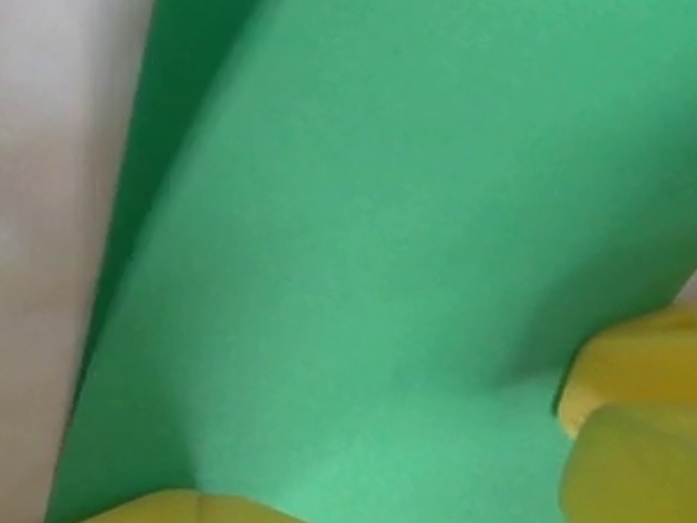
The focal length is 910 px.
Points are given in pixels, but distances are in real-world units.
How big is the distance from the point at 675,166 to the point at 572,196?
0.075 ft

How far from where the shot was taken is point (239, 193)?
0.266ft

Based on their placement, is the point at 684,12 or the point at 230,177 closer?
the point at 230,177

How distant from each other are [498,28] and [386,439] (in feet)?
0.16

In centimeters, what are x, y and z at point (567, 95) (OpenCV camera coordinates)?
(2.5, -1.9, 10.7)

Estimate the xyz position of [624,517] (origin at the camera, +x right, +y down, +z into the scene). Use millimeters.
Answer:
(28, 27, 102)

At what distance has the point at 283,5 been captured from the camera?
0.253 ft

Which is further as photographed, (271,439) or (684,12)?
(684,12)

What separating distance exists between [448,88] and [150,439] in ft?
0.15

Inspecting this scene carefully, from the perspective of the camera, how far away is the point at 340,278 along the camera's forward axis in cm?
9.3

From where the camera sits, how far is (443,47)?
91 mm

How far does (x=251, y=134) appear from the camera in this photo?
3.13 inches

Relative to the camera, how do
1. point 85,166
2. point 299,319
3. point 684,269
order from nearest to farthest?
point 85,166
point 299,319
point 684,269

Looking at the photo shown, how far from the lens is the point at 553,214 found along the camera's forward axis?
4.50 inches

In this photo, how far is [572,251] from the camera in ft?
0.40

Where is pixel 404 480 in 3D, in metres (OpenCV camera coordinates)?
(0.006, 0.027, 0.114)

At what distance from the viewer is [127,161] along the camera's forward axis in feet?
0.24

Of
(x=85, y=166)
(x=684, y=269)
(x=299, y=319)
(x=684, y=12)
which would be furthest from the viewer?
(x=684, y=269)

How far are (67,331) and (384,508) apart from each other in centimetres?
5.3

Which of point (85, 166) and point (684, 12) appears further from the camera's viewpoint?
point (684, 12)

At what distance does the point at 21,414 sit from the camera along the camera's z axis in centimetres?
7.5

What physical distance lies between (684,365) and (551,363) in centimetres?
1.8
